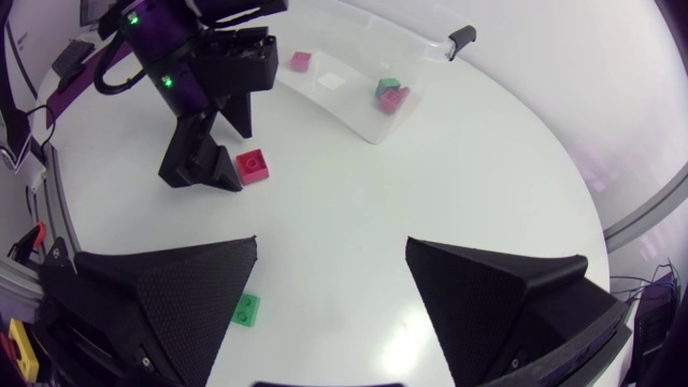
The pink brick at pixel (301,61) to the surface at (452,49), how far, in cm?
Answer: That's roughly 21.8 cm.
The surface at (481,49) to the red brick at pixel (254,165), how far, in cm?
Answer: That's roughly 64.5 cm.
The black latch at pixel (462,40) to the dark green brick at pixel (247,310), how far, in cm?
Answer: That's roughly 34.2 cm.
The surface at (493,260) to the surface at (423,315), how far, in cm?
Answer: That's roughly 22.5 cm.
The surface at (510,189) to the surface at (472,197), how far, in cm?
Answer: That's roughly 9.9 cm.
If I'm looking through this camera, how far away is the dark green brick at pixel (247,310), in cm?
Answer: The camera is 19.6 cm from the dark green brick at pixel (247,310).
Give me the range from the camera to the red brick at pixel (254,165). (Unit: cm)
Answer: Approximately 28.0 cm.
